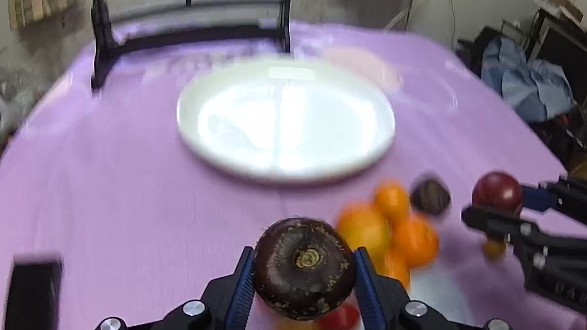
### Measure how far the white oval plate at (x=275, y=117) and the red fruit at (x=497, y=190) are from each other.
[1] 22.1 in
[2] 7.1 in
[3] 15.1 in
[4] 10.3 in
4

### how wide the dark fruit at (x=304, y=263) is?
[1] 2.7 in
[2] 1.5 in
2

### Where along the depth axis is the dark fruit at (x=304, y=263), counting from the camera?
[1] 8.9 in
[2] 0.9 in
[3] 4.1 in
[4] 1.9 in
3

